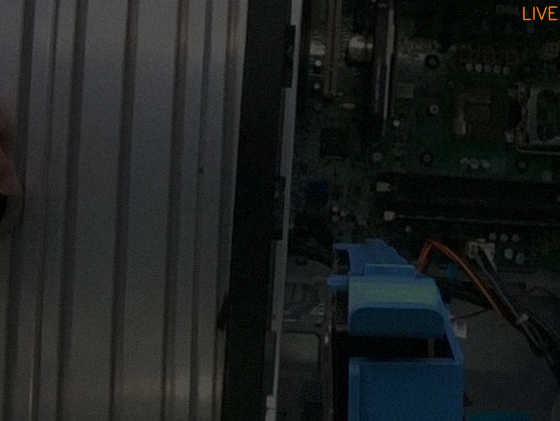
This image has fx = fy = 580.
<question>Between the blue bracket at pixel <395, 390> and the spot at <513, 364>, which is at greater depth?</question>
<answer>spot at <513, 364></answer>
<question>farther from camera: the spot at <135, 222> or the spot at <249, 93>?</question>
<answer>spot at <135, 222></answer>
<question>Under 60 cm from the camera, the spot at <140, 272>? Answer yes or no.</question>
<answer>yes</answer>
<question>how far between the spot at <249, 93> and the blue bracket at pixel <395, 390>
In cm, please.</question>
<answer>20.2</answer>
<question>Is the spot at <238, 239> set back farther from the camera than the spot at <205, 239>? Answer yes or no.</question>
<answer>no</answer>
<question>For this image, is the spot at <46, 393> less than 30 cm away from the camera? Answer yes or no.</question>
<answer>no</answer>
